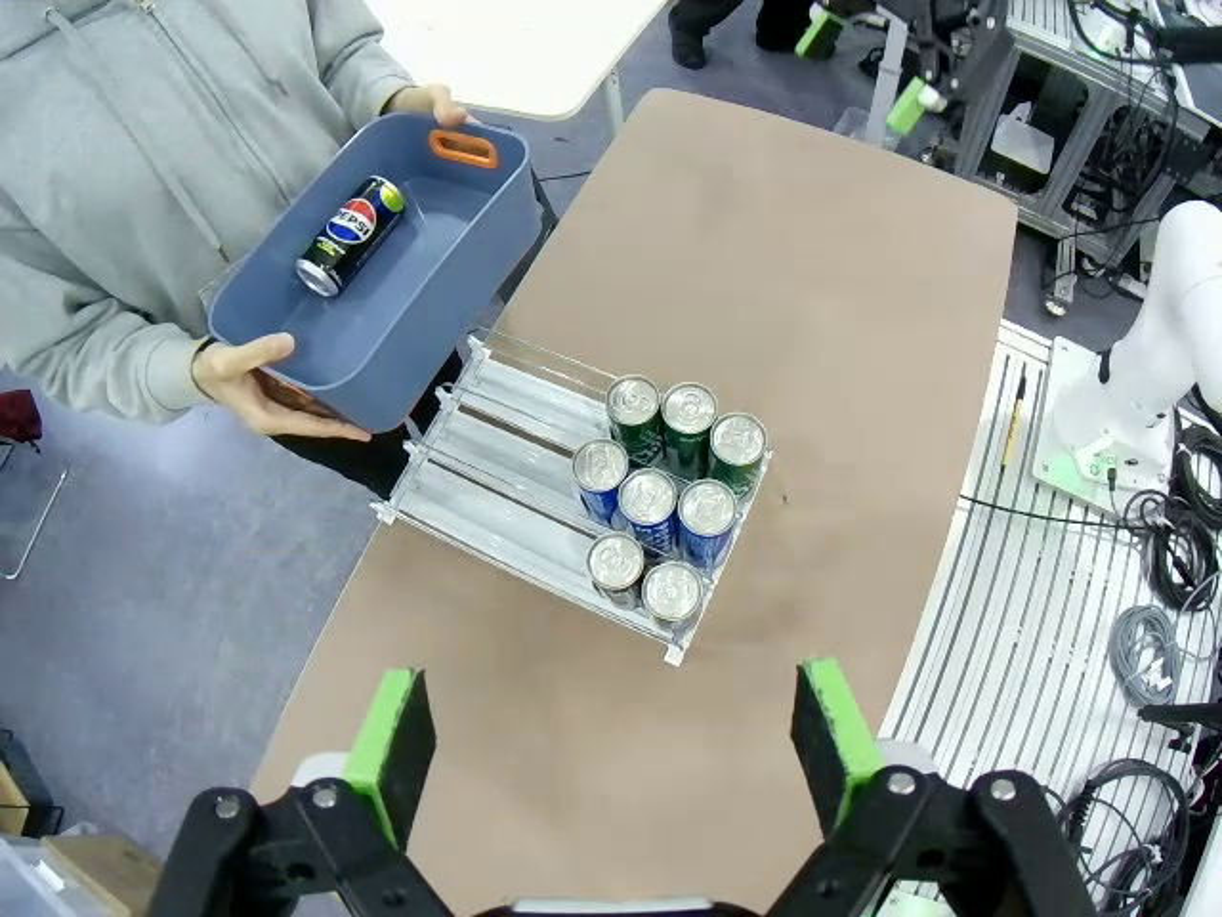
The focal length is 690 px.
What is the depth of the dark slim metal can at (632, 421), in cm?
64.8
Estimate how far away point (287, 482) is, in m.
1.802
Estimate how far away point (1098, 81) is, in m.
1.167
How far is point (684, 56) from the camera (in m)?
2.216
